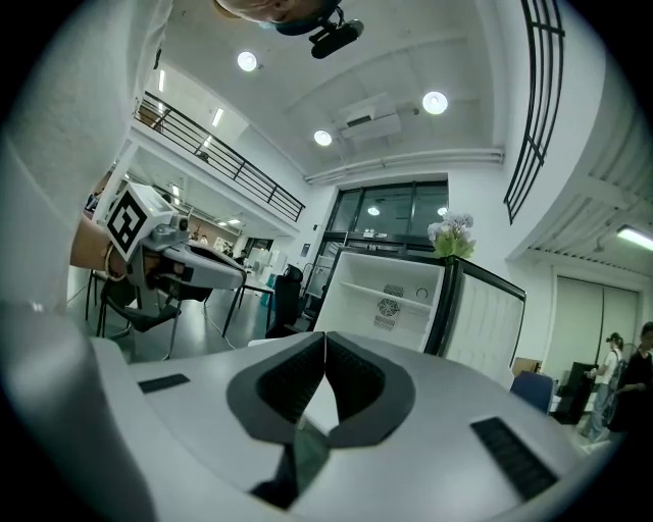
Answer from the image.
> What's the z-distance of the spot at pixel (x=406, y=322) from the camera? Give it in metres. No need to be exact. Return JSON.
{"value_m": 0.6}
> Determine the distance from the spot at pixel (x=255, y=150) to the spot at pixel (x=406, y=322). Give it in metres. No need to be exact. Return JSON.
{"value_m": 5.6}
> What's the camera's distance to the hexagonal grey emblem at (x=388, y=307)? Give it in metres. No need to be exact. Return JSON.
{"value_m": 0.6}
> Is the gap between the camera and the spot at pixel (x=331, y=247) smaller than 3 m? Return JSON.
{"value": false}
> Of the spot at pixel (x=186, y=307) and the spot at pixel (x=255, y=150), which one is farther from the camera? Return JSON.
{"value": "spot at pixel (x=255, y=150)"}
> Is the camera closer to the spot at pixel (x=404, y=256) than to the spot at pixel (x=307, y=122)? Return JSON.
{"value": true}
